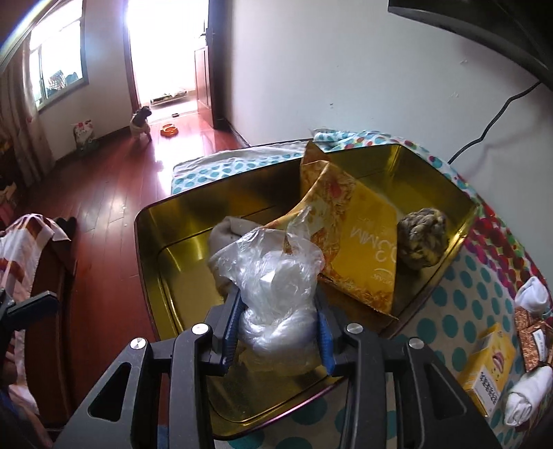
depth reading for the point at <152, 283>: 12 centimeters
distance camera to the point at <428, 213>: 15 centimeters
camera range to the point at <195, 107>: 244 centimeters
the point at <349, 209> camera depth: 16 centimeters
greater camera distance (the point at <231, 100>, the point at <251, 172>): The point at <231, 100>
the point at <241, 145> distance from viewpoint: 157 centimeters
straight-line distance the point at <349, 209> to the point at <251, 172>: 9 centimeters
